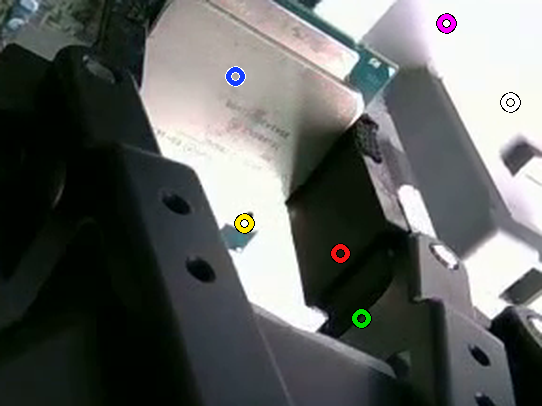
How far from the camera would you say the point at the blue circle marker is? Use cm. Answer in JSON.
{"result_cm": 14.3}
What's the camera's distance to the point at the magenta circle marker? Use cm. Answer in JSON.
{"result_cm": 39.2}
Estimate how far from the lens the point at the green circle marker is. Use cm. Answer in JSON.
{"result_cm": 12.7}
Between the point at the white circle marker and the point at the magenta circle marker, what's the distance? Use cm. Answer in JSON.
{"result_cm": 6.2}
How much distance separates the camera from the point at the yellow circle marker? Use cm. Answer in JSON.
{"result_cm": 16.5}
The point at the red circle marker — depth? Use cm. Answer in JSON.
{"result_cm": 14.2}
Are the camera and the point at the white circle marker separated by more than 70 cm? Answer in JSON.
{"result": false}
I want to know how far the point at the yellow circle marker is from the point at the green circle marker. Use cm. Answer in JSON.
{"result_cm": 4.5}
